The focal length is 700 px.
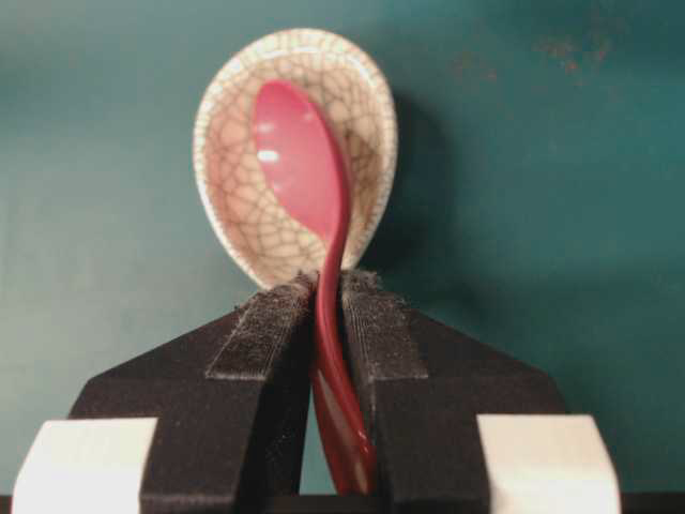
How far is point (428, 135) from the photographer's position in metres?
0.232

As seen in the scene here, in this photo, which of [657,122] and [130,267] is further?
[130,267]

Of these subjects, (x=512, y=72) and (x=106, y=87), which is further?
(x=106, y=87)

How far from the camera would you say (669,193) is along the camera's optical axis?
20.8cm

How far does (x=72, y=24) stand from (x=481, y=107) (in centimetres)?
17.2

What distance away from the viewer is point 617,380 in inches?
7.64

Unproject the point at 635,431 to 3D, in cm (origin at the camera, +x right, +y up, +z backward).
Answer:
(8.1, -4.5, -18.9)

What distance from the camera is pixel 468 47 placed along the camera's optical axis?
0.789ft

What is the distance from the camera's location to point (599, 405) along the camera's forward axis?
0.633 feet

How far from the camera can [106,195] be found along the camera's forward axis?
0.832 ft

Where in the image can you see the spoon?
[300,161]

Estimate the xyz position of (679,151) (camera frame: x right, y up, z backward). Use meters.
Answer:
(0.104, 0.035, -0.212)

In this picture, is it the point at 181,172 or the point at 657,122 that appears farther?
the point at 181,172

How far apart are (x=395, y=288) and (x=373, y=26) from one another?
10.0 centimetres

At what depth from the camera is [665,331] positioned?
195 millimetres

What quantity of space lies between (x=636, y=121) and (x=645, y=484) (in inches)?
4.31

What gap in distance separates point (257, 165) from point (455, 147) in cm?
6.5

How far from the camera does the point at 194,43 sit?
0.267m
